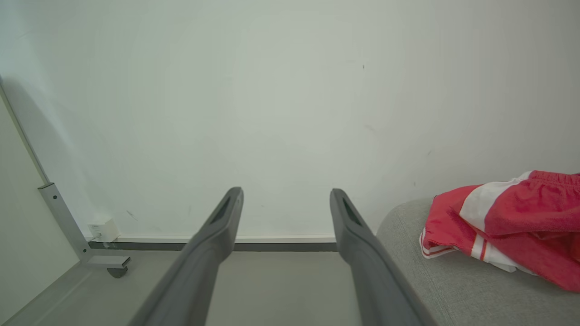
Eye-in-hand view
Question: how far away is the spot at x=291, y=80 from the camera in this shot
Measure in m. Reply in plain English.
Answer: As far as I can tell, the spot at x=291, y=80 is 0.589 meters from the camera.

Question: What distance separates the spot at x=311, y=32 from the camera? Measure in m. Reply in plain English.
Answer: The distance between the lens and the spot at x=311, y=32 is 0.536 meters.

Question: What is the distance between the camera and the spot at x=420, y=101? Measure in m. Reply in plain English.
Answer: Relative to the camera, the spot at x=420, y=101 sits at a depth of 0.561 meters.

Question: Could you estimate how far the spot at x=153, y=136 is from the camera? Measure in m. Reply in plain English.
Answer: The distance from the camera to the spot at x=153, y=136 is 0.716 meters.

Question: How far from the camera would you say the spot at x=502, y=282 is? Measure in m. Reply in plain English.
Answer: The depth of the spot at x=502, y=282 is 0.237 meters.

